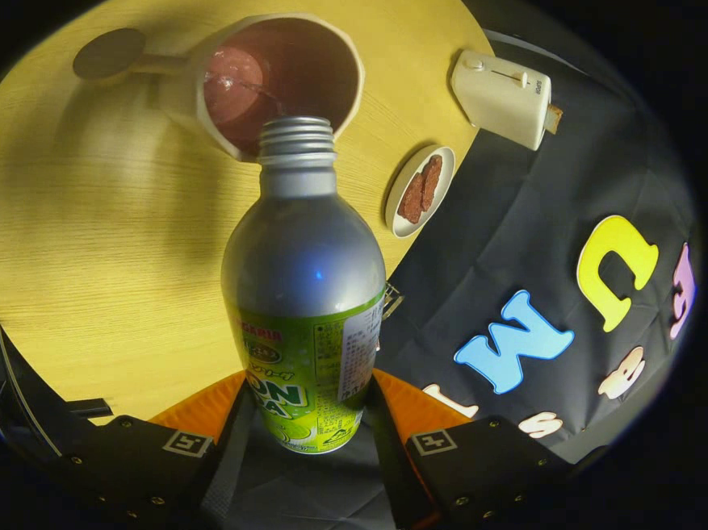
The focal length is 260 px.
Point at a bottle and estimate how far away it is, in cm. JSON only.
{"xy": [302, 263], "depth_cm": 7.6}
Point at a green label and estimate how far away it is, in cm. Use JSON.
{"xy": [309, 356], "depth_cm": 8.7}
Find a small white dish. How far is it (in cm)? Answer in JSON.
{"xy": [402, 228], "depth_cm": 46.3}
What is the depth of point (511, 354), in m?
0.56
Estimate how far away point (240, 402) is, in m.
0.10
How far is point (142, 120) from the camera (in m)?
0.14
